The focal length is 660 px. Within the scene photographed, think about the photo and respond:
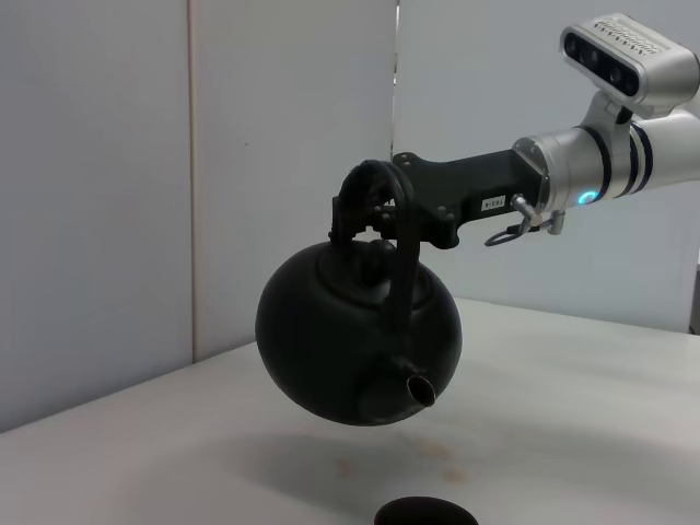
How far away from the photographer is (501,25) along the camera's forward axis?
842 millimetres

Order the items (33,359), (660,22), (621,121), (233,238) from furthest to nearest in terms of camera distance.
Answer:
(660,22) > (233,238) > (33,359) > (621,121)

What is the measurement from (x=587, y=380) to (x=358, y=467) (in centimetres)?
28.2

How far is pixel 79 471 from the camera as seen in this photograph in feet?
1.419

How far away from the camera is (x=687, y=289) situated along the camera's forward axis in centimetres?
79.3

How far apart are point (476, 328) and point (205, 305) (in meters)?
0.325

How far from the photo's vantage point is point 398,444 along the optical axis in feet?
1.568

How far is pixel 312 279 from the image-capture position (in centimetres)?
37.3

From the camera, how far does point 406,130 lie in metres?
0.927

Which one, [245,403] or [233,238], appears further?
[233,238]

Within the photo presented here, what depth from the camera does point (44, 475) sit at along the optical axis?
0.427m

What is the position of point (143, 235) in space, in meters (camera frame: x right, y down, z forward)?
(-0.170, -0.025, 0.572)

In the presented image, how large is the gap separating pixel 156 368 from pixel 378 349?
12.66 inches

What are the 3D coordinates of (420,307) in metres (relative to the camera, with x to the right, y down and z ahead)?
(0.043, 0.024, 0.367)

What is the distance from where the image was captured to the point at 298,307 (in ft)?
1.210

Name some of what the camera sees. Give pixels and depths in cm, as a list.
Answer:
- tilted teapot (356, 339): 35.2 cm

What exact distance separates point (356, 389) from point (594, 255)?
1.898 feet

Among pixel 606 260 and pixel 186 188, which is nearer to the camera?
pixel 186 188
